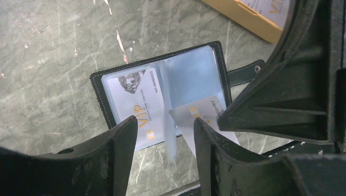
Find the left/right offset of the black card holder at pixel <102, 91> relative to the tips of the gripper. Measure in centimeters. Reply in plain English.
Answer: 7.3 centimetres to the left, approximately.
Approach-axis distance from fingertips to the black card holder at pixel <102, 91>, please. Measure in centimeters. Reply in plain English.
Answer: About 4.8 centimetres along the axis.
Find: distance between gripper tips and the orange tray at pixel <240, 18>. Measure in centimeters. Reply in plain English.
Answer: The gap is 14.4 centimetres.
